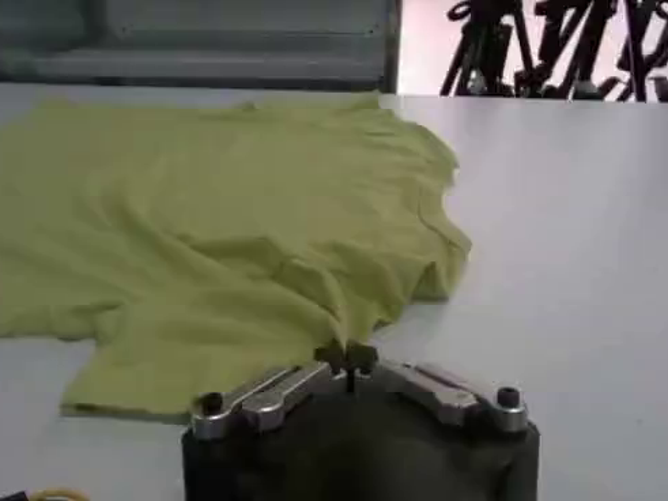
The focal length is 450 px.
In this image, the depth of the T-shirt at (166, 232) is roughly 32.2 centimeters.
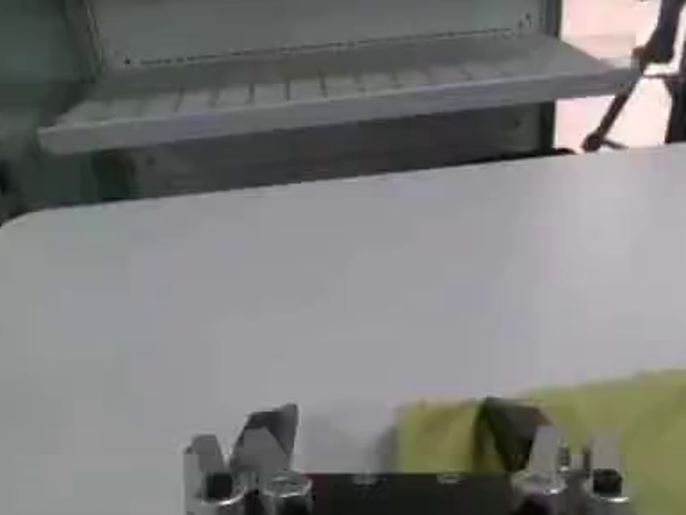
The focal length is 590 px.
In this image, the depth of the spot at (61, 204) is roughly 93.7 centimeters.
